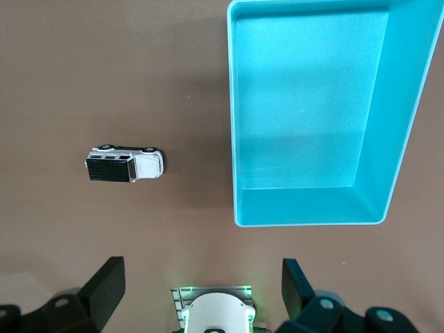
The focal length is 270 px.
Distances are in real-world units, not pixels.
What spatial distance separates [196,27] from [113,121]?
21.0 cm

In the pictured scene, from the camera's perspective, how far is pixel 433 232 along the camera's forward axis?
1.823ft

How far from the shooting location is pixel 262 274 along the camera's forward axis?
62.4 centimetres

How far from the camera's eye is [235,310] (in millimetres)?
632

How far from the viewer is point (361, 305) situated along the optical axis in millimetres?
668

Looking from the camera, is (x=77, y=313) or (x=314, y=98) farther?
(x=314, y=98)

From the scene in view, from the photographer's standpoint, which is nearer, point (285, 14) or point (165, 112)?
point (285, 14)

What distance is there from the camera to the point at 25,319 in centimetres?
10.4

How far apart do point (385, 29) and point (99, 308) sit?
478 millimetres

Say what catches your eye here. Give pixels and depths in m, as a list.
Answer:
- white jeep toy [125, 164]: 0.446 m
- cyan bin [309, 217]: 0.439 m

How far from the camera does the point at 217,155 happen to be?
1.603 feet

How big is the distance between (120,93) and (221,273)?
44.6 centimetres

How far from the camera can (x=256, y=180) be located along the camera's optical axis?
51.0cm

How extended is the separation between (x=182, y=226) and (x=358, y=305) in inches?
19.26

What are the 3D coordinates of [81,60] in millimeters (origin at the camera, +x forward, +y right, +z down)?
(420, -225, -169)

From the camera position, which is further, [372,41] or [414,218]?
[414,218]

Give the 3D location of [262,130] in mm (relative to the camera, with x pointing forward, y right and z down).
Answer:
(465, 67, -64)

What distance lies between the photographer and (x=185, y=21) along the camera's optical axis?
0.392 meters
